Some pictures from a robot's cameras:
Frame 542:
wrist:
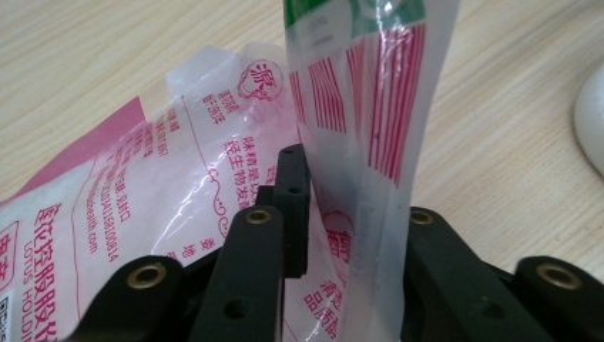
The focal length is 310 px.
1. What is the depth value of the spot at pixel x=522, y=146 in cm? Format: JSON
{"estimate_cm": 12.4}
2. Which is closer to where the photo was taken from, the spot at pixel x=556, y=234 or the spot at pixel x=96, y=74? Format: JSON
{"estimate": "spot at pixel x=556, y=234"}
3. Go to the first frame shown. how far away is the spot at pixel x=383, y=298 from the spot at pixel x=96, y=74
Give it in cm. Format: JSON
{"estimate_cm": 18.9}
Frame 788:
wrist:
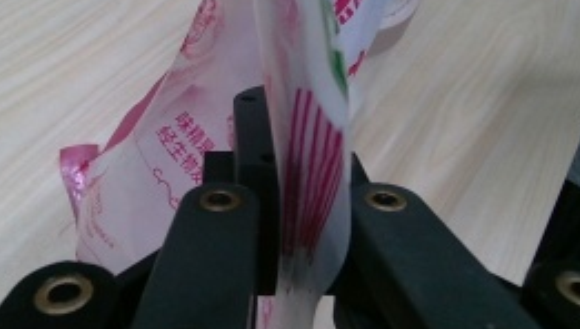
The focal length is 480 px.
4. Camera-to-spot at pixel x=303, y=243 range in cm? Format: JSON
{"estimate_cm": 8.2}
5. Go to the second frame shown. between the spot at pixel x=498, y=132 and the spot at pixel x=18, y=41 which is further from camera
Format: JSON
{"estimate": "spot at pixel x=498, y=132"}
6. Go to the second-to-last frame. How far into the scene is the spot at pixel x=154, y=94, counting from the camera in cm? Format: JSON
{"estimate_cm": 16.0}
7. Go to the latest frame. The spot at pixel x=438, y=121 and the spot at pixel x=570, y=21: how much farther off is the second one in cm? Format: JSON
{"estimate_cm": 8.6}
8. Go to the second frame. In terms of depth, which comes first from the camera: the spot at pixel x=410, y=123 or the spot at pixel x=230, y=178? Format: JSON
{"estimate": "spot at pixel x=230, y=178"}
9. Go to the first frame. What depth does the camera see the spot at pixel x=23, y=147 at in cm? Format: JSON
{"estimate_cm": 15.7}
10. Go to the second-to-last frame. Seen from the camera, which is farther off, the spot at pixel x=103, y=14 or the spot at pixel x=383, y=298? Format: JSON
{"estimate": "spot at pixel x=103, y=14"}
